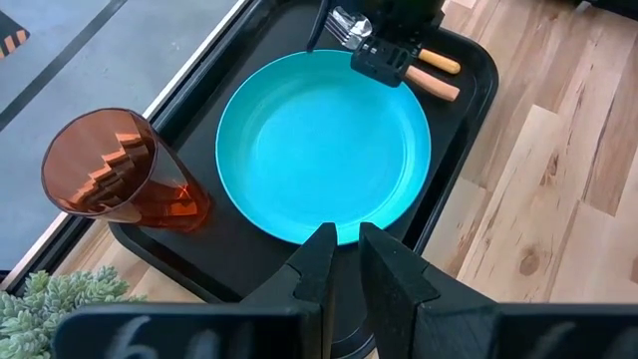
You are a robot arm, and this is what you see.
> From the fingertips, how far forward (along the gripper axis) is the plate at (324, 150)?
30.3 cm
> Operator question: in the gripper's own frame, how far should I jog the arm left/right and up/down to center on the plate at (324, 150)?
left by 0.7 cm, down by 4.6 cm
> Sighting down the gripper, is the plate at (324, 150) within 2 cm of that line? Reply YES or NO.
NO
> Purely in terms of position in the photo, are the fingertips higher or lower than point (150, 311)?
higher
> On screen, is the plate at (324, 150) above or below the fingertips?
above
